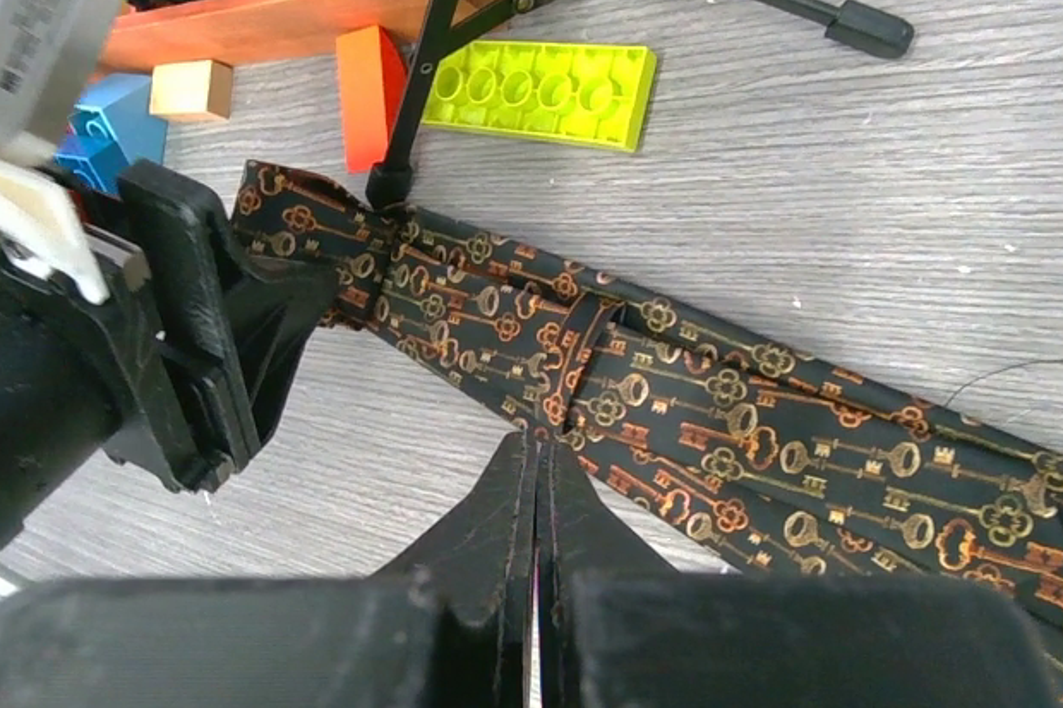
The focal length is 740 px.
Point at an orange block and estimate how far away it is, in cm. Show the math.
Pixel: (367, 59)
Endpoints: (368, 28), (378, 161)
Span in the image = sqrt((378 - 368)^2 + (161 - 28)^2) = 133 px
Physical span ≈ 5.2 cm
Distance = focal length * physical span / span in the image = 740 * 5.2 / 133 = 28.9 cm
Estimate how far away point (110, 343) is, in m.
0.166
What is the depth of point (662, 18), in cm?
24.7
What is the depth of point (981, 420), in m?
0.198
